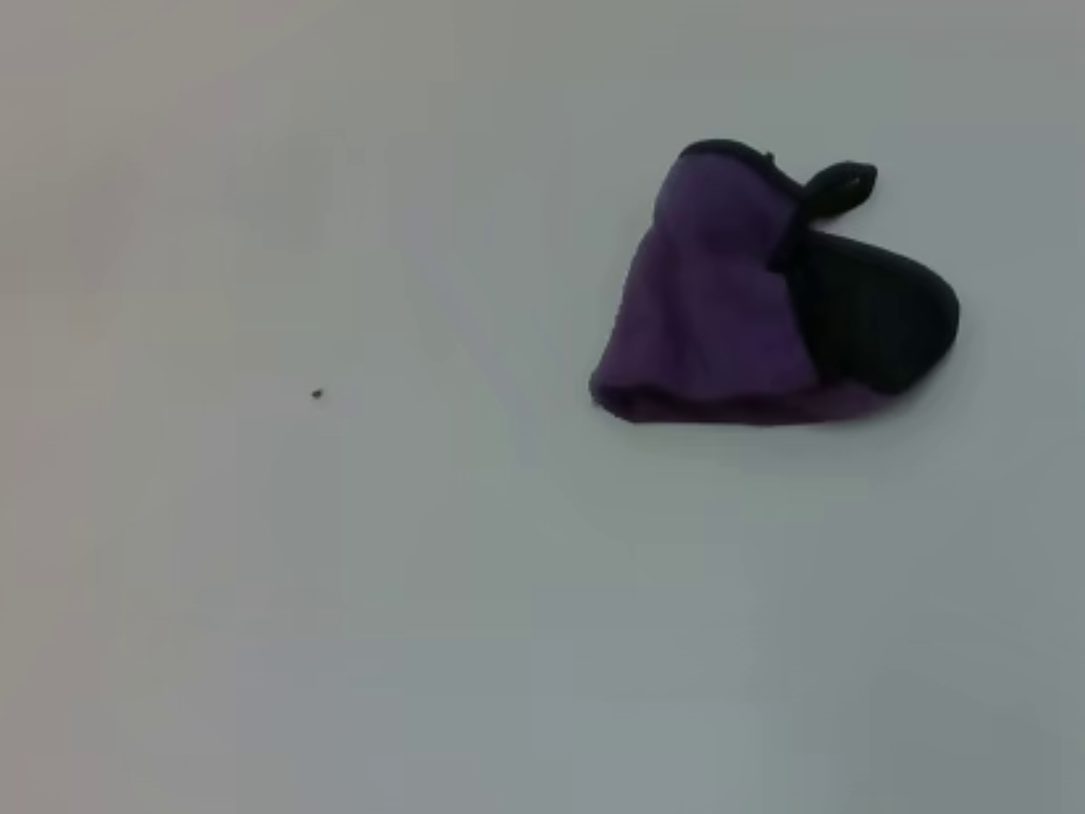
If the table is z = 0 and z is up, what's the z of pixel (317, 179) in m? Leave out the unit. 0.000
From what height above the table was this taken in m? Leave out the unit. 0.475
